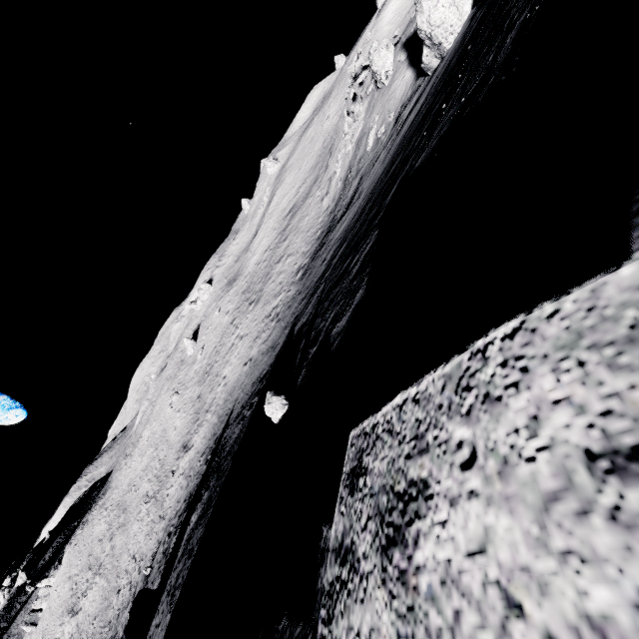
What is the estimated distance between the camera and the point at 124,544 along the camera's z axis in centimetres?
4141

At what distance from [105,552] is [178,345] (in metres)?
36.0

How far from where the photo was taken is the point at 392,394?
160 cm

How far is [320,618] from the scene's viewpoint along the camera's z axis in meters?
1.47

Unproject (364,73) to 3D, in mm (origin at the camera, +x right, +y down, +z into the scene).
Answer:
(4050, -21942, 28484)

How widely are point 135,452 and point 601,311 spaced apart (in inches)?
2841

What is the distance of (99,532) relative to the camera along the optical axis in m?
52.5

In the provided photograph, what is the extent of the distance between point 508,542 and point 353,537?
0.84 m

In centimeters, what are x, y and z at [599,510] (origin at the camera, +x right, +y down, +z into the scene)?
(56, 38, 64)

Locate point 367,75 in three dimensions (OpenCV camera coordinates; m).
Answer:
(4.22, -21.29, 27.86)

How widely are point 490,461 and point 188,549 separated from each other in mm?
15328

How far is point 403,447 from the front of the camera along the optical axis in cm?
129

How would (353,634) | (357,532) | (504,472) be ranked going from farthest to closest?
(357,532), (353,634), (504,472)

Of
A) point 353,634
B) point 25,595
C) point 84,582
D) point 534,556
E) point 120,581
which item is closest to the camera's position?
point 534,556

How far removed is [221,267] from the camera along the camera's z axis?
70125mm

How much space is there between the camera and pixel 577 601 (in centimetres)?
62

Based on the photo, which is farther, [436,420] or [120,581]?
[120,581]

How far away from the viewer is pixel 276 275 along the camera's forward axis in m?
33.8

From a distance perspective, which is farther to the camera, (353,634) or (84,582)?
(84,582)

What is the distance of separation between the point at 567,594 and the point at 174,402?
2319 inches

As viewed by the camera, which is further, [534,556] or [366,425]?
[366,425]

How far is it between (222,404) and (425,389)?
101ft

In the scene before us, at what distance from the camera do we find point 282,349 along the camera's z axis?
16.6m
